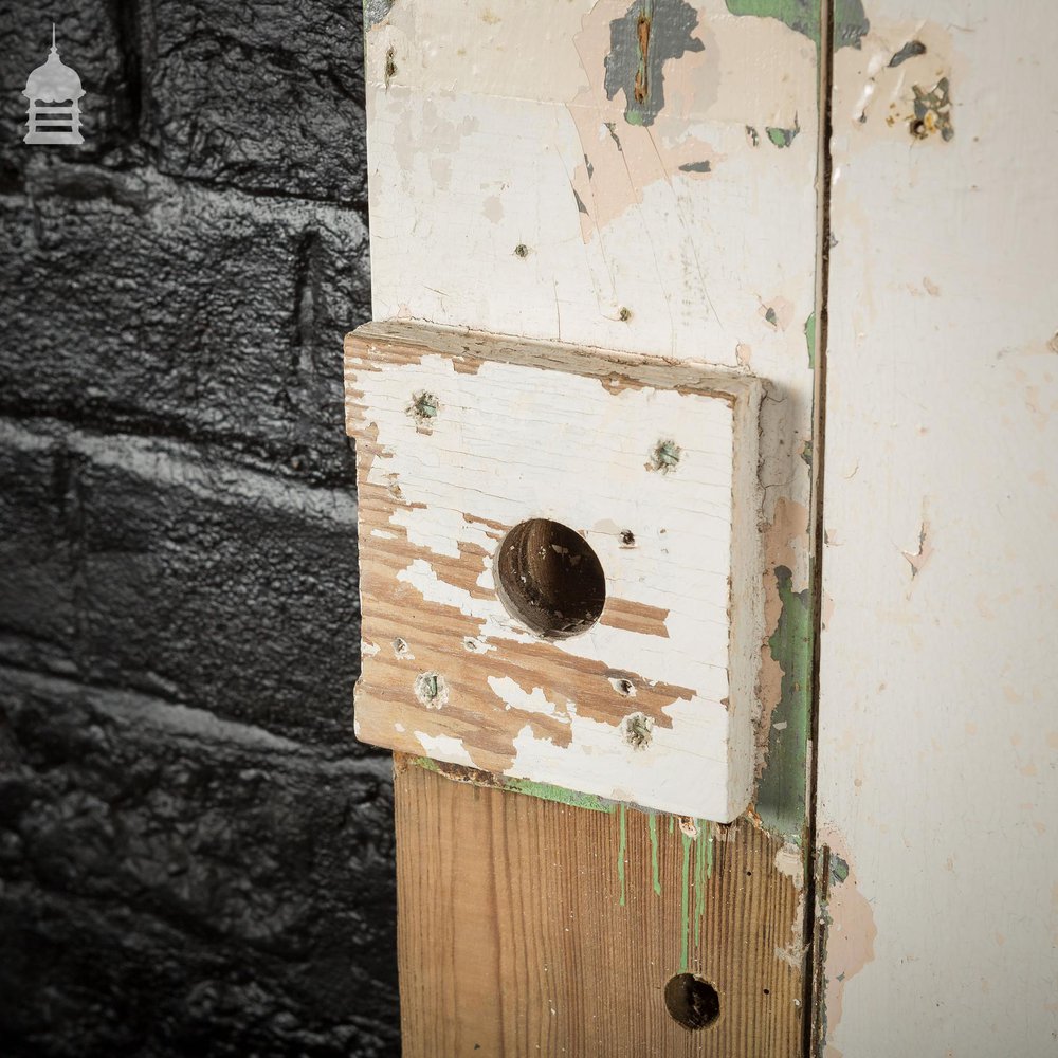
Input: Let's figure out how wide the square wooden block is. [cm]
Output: 11.4 cm
